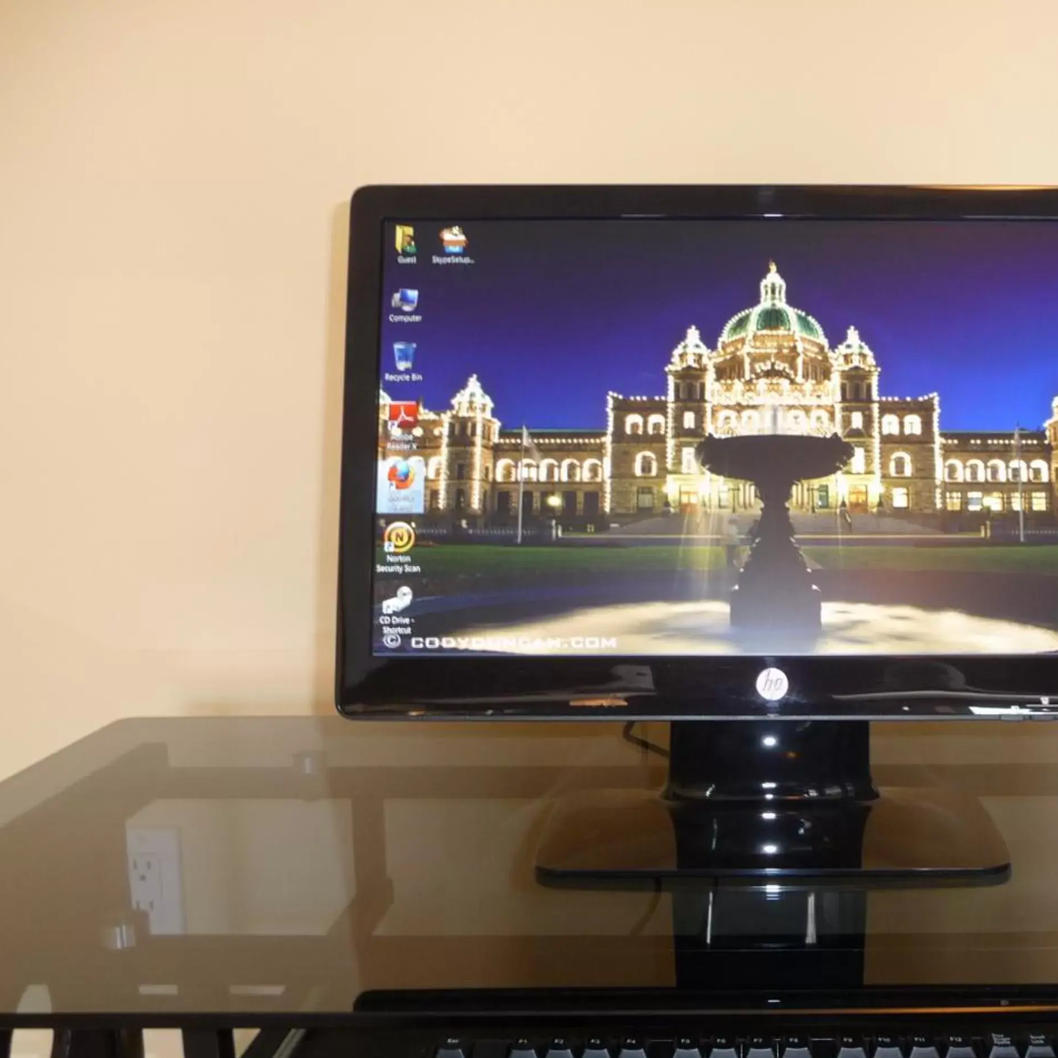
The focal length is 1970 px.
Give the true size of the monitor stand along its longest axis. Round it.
~26 centimetres.
